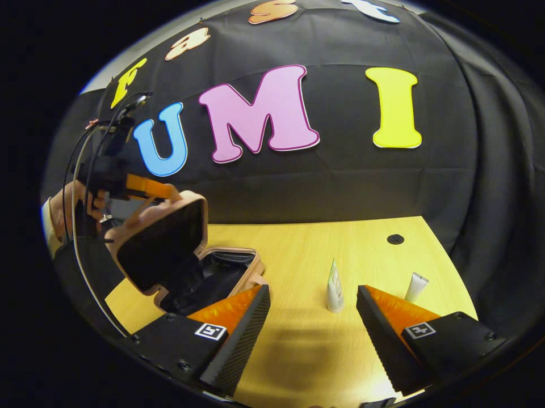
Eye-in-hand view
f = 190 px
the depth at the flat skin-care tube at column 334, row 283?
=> 256 mm
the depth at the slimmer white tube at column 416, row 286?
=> 202 mm
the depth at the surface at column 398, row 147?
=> 429 mm
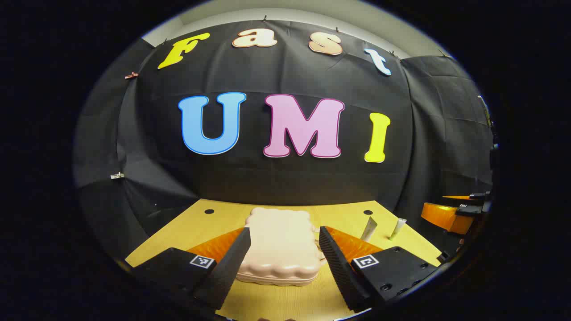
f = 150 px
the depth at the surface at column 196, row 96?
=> 505 mm
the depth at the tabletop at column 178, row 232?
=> 431 mm
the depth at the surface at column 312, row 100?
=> 564 mm
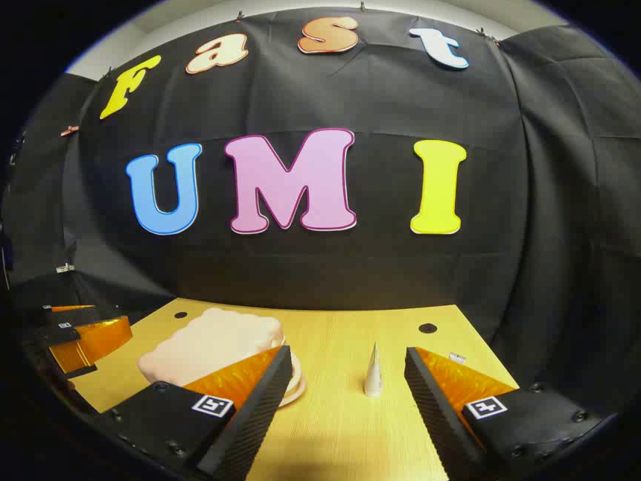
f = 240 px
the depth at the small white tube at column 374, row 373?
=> 368 mm
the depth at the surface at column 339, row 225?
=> 652 mm
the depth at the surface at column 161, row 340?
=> 560 mm
